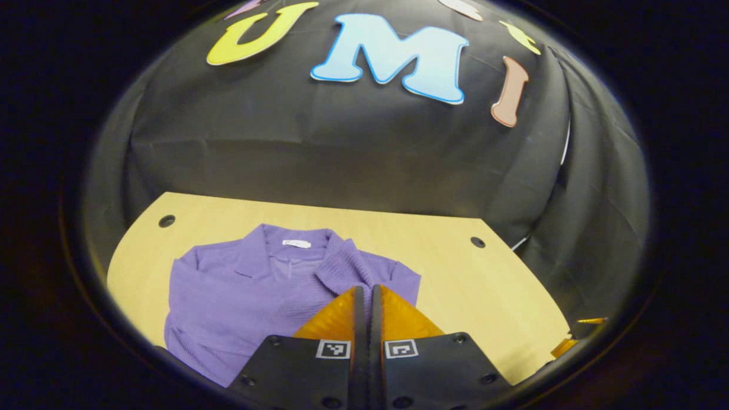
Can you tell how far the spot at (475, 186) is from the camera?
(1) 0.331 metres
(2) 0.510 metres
(2)

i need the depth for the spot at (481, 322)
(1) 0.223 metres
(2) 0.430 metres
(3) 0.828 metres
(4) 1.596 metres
(1)

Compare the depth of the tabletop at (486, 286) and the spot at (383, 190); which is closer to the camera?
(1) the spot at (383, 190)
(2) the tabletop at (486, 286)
(2)

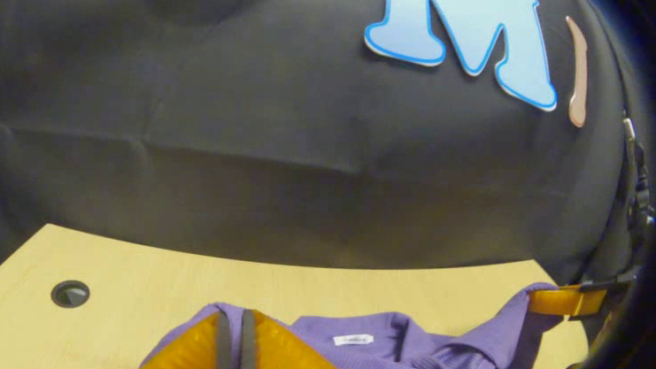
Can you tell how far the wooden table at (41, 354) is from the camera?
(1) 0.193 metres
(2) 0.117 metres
(2)

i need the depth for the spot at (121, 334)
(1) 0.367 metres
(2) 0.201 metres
(2)

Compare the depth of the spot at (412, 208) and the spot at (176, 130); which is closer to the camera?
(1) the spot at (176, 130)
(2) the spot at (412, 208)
(1)

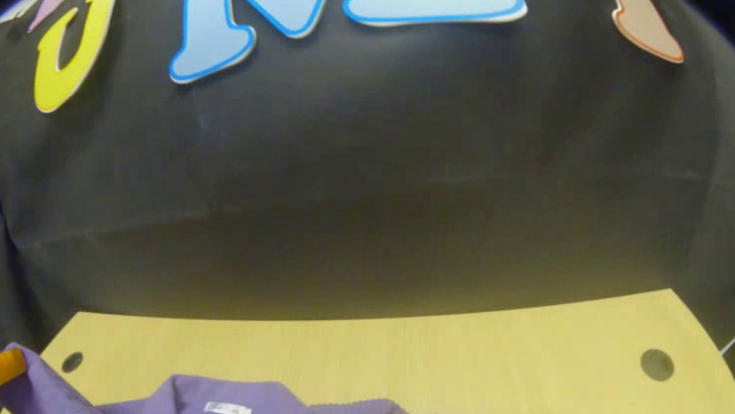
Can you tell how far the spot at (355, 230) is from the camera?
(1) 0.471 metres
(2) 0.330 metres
(2)

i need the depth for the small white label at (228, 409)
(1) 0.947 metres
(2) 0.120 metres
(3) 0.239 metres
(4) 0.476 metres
(3)

